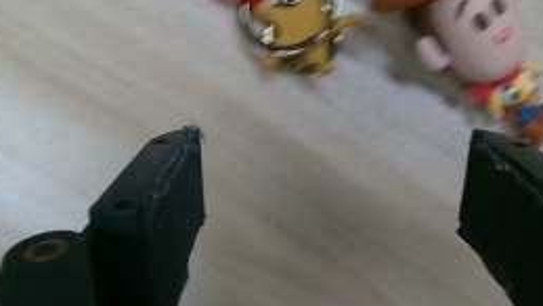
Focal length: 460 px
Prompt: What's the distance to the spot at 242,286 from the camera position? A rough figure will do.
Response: It's about 137 mm away.

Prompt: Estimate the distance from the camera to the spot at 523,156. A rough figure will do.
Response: 84 mm or so.

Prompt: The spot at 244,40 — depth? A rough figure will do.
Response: It's about 137 mm away.

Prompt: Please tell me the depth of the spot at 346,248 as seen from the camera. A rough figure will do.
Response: It's about 139 mm away.

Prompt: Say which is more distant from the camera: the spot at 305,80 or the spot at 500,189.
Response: The spot at 305,80 is the more distant one.

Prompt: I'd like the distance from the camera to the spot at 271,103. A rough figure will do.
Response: Estimated at 138 mm.

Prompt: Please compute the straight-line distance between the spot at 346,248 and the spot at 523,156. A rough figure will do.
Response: They're about 67 mm apart.

